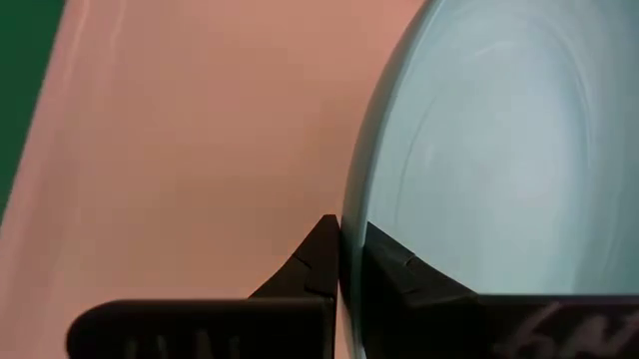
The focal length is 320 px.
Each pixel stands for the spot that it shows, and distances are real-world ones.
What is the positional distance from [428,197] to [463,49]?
0.058 metres

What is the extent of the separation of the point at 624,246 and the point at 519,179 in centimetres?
7.8

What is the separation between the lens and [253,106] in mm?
223

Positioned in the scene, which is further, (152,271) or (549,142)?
(152,271)

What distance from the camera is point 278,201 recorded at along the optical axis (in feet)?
0.754

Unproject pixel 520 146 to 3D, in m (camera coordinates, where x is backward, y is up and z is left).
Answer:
(-0.140, 0.014, -0.088)

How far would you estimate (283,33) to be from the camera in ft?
0.737

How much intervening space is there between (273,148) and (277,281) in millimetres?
172

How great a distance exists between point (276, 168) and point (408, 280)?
0.174 metres

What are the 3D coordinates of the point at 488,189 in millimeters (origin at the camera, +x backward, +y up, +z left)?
(-137, -5, -73)

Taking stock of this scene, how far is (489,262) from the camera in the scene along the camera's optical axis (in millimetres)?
141

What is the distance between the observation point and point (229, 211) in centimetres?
21.8

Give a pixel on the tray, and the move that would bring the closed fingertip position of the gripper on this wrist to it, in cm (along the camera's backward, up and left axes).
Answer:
[200, 150], offset (-10.2, 3.7, 8.7)

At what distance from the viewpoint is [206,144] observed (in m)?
0.213

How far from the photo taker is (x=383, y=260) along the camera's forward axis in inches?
2.89

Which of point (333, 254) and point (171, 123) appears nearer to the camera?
point (333, 254)

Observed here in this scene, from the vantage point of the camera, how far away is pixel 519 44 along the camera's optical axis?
131 millimetres
